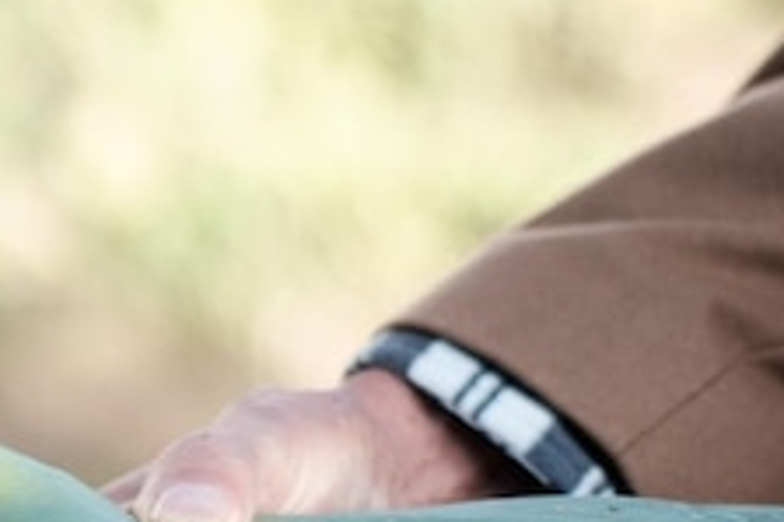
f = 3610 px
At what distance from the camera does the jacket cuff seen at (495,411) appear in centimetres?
93.8
